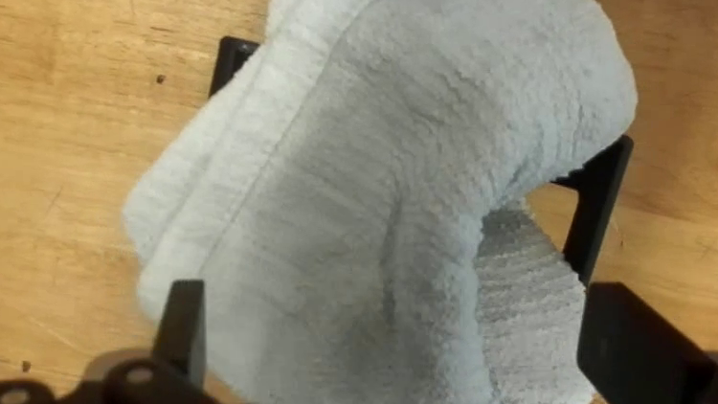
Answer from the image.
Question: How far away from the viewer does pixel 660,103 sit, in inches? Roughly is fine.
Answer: 15

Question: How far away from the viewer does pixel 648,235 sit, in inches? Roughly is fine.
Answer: 15

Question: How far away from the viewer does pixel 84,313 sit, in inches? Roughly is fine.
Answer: 14

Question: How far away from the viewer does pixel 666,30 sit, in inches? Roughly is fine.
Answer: 15

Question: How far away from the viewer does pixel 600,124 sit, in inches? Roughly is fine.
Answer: 8

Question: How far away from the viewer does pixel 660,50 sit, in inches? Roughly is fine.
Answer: 15

